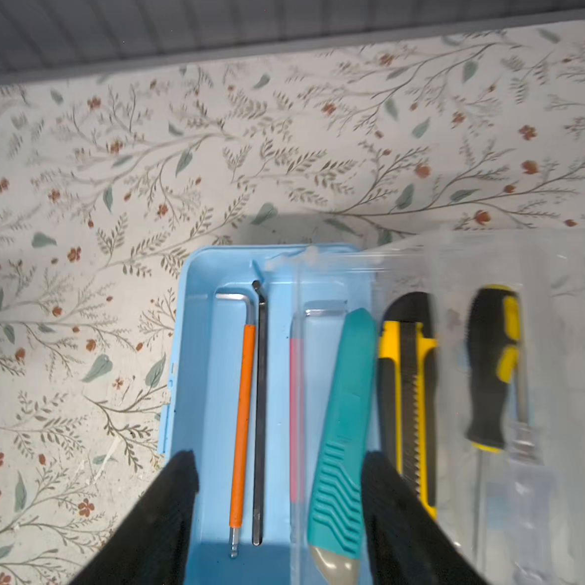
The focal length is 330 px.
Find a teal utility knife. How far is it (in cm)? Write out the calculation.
Location: (344, 437)
Edge pixels: (320, 444), (366, 448)
Span in pixels = sqrt((366 - 320)^2 + (448 - 444)^2) = 46 px
Physical span: about 2.9 cm
Depth = focal length * physical span / span in pixels = 330 * 2.9 / 46 = 20.8 cm
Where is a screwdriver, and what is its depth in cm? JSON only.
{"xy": [490, 365], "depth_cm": 17.8}
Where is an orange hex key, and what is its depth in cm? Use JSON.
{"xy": [242, 427], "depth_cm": 29.9}
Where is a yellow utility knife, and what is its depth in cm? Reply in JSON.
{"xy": [407, 402], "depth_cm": 21.4}
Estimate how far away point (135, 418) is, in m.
0.318
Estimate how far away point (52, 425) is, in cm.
32.4
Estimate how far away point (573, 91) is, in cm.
36.2
